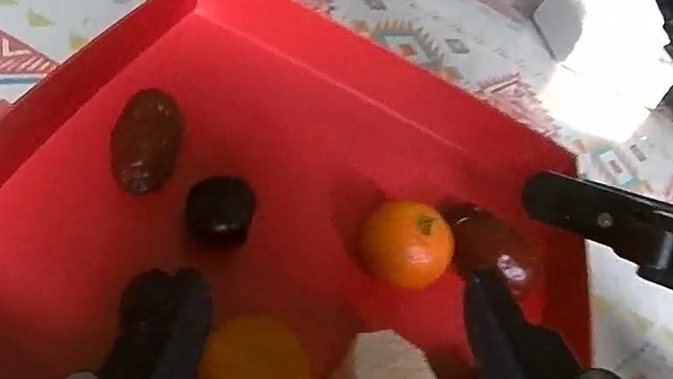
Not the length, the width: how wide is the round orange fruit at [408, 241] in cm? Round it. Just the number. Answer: 4
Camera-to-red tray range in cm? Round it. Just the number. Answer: 15
